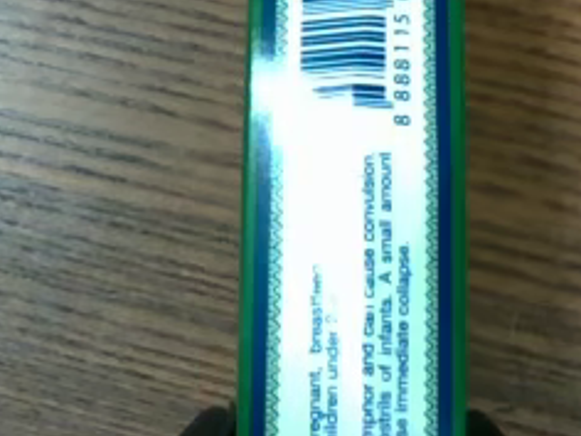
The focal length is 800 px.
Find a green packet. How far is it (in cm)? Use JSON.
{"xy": [355, 181], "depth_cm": 8.4}
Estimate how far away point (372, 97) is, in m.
0.085
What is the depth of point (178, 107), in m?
0.124
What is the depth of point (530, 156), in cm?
12.1
